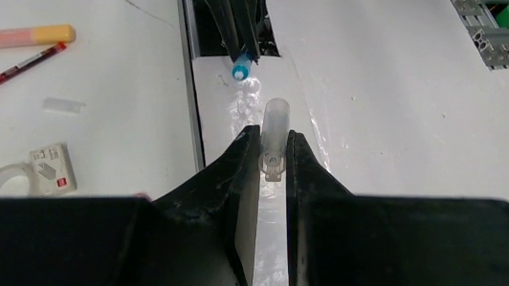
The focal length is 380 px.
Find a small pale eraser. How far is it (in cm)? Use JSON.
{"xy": [65, 105], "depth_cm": 44.6}
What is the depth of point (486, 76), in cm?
65.4
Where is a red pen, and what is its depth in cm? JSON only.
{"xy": [20, 67], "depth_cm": 44.7}
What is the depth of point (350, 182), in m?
0.490
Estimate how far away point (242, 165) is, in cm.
10.4
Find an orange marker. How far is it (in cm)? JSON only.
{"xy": [26, 36], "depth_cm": 46.2}
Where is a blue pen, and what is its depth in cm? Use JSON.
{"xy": [240, 67], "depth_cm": 22.2}
